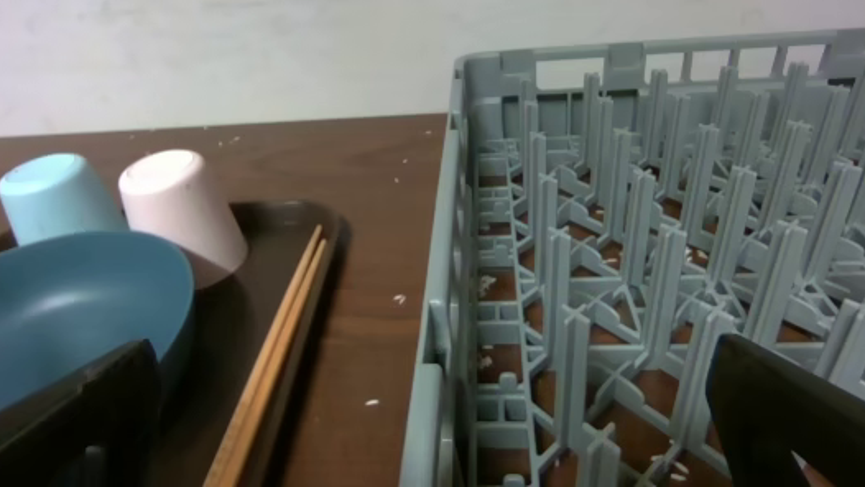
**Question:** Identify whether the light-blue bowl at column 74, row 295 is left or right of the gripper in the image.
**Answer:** left

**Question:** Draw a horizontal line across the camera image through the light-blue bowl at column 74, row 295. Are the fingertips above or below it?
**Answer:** below

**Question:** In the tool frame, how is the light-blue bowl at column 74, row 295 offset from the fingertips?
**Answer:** left 24.8 centimetres / down 14.4 centimetres / forward 22.3 centimetres

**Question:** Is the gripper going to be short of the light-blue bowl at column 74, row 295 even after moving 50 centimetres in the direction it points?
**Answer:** no

